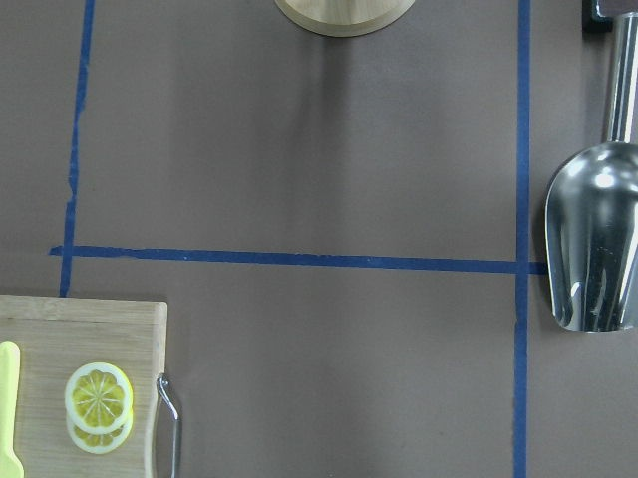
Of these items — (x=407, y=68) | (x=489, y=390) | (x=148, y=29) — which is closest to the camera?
(x=489, y=390)

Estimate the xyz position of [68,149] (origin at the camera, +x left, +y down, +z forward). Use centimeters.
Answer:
(23.6, -8.2, 43.2)

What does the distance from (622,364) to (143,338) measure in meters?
0.395

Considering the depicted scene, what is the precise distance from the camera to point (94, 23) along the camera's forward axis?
44.0cm

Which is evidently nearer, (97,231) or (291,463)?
(291,463)

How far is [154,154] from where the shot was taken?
42.3 cm

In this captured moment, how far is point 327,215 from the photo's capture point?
1.320 feet

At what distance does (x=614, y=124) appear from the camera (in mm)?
339

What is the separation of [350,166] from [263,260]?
11.2cm

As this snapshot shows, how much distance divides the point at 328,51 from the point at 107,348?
32.5cm

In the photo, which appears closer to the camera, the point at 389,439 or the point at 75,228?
the point at 389,439

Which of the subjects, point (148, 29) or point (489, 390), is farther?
point (148, 29)

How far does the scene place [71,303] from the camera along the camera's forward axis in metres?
0.403

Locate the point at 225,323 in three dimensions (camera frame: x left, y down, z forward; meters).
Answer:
(0.083, 0.075, 0.404)

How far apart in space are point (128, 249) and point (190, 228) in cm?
6.1

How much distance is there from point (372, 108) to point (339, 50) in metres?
0.061

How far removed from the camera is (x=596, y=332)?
1.181 feet

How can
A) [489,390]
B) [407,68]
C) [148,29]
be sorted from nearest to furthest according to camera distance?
[489,390] < [407,68] < [148,29]

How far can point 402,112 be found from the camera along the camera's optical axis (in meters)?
0.403

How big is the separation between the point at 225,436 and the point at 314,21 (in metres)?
0.371

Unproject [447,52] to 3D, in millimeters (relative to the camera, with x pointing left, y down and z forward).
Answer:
(-111, -162, 403)

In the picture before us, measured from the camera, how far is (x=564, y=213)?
0.356 meters

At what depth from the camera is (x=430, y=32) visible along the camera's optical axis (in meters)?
0.406
